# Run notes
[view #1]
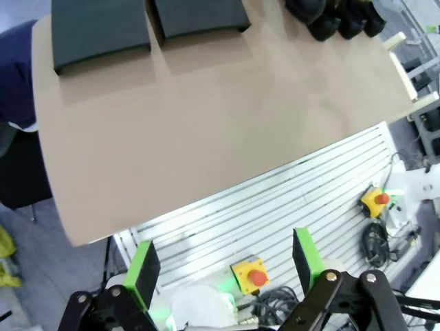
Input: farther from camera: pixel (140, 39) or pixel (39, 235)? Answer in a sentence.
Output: Looking at pixel (140, 39) and pixel (39, 235), the one further back is pixel (39, 235).
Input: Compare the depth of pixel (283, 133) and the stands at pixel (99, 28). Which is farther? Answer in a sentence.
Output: Of pixel (283, 133) and the stands at pixel (99, 28), the more remote from the camera is pixel (283, 133).
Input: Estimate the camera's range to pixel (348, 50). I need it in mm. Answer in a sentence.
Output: Seen from the camera, pixel (348, 50) lies at a depth of 704 millimetres.
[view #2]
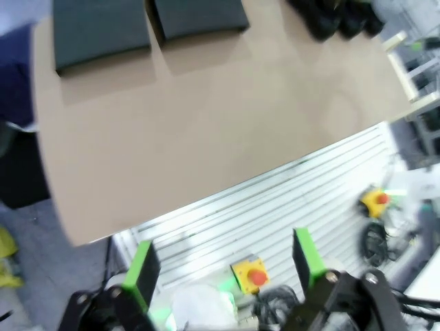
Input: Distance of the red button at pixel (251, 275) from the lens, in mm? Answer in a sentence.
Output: The depth of the red button at pixel (251, 275) is 563 millimetres.
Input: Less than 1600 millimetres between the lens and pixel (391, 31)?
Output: no
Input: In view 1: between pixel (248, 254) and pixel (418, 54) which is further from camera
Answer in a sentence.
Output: In terms of distance to the camera, between pixel (248, 254) and pixel (418, 54) the larger belongs to pixel (418, 54).
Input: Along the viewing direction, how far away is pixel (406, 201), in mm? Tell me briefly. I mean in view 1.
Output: The camera sees pixel (406, 201) at a depth of 711 millimetres.
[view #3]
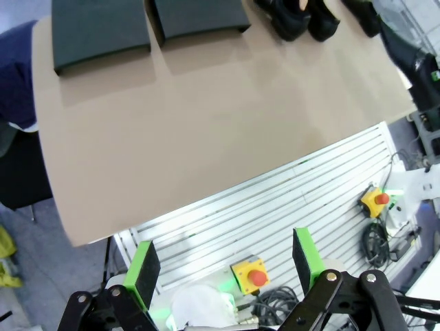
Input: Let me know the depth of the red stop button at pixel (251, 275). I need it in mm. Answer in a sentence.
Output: The range from the camera to the red stop button at pixel (251, 275) is 563 millimetres.
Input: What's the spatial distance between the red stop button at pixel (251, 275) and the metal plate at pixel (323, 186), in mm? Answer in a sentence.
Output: Measured in 3D, the distance from the red stop button at pixel (251, 275) to the metal plate at pixel (323, 186) is 366 millimetres.
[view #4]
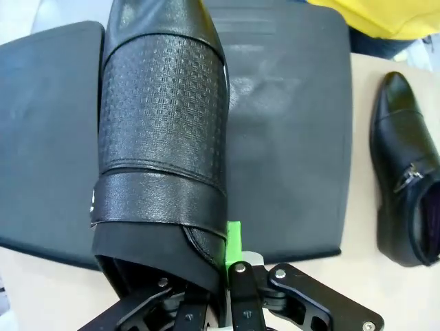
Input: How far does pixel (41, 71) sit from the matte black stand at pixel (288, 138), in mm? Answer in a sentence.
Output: The distance from the matte black stand at pixel (288, 138) to pixel (41, 71) is 252 millimetres.
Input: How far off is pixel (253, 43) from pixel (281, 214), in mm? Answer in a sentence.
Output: The real-world distance between pixel (281, 214) and pixel (253, 43) is approximately 157 millimetres.
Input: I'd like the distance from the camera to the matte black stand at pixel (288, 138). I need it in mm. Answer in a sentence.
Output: Measured from the camera, the matte black stand at pixel (288, 138) is 216 millimetres away.
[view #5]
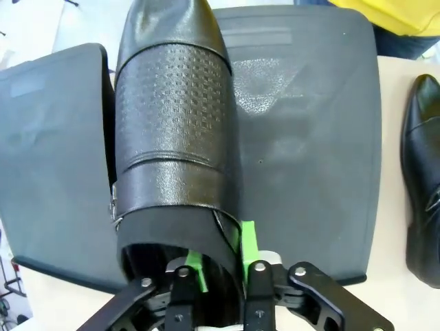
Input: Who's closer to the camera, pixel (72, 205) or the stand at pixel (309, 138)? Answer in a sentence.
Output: Comparing how far pixel (72, 205) and the stand at pixel (309, 138) are from the camera, the nearer is the stand at pixel (309, 138).
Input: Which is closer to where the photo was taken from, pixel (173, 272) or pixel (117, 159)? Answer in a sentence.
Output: The nearer to the camera, of pixel (173, 272) and pixel (117, 159), is pixel (173, 272).
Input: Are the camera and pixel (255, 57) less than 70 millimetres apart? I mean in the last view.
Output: no
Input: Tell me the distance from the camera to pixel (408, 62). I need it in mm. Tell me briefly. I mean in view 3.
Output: The distance between the lens and pixel (408, 62) is 419 millimetres.
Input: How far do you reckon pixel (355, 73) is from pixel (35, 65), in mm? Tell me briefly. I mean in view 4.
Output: Going straight from pixel (355, 73) to pixel (35, 65) covers 405 millimetres.
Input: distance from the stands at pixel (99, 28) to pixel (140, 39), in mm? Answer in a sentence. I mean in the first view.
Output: Pixel (140, 39) lies at a distance from the stands at pixel (99, 28) of about 95 millimetres.
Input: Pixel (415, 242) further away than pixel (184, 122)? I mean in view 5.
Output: yes
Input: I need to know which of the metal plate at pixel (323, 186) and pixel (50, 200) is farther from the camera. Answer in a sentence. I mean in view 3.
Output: Of the pair the metal plate at pixel (323, 186) and pixel (50, 200), the one farther out is pixel (50, 200).
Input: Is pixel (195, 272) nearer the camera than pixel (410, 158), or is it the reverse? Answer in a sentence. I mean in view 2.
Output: Of pixel (195, 272) and pixel (410, 158), the one in front from the camera's view is pixel (195, 272).
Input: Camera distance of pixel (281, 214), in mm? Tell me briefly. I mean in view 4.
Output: In camera coordinates, pixel (281, 214) has a depth of 230 millimetres.
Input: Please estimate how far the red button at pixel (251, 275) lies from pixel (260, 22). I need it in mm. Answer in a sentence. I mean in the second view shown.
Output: From the red button at pixel (251, 275) to pixel (260, 22) it is 679 millimetres.
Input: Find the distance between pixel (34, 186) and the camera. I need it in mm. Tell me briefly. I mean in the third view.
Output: Measured from the camera, pixel (34, 186) is 837 millimetres away.
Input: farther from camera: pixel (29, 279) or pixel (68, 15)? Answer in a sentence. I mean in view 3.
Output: Looking at pixel (29, 279) and pixel (68, 15), the one further back is pixel (29, 279).
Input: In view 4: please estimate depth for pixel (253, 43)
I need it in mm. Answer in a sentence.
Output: The distance between the camera and pixel (253, 43) comes out to 196 millimetres.
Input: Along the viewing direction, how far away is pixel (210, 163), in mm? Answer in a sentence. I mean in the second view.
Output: The estimated depth of pixel (210, 163) from the camera is 521 millimetres.
